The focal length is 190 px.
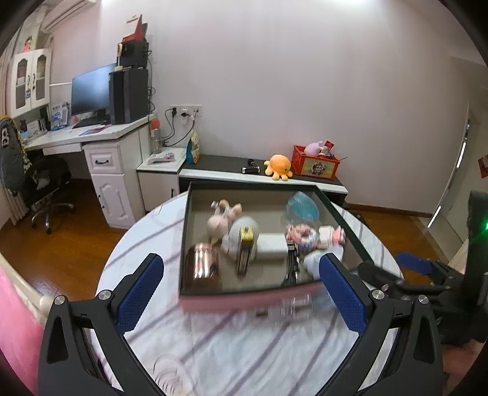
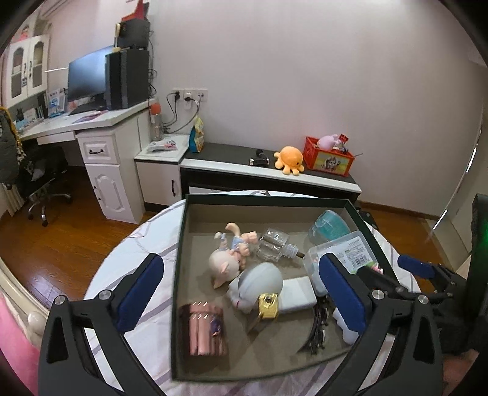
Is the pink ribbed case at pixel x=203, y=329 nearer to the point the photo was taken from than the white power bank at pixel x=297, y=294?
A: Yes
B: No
A
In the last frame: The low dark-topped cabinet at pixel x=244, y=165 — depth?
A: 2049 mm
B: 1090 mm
B
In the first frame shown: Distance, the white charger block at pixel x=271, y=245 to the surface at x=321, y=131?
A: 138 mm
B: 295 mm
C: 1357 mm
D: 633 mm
C
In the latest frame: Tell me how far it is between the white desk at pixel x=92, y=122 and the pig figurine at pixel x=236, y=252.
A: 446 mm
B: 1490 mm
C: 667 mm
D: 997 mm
D
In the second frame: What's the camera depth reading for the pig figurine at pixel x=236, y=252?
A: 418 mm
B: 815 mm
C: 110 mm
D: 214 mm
D
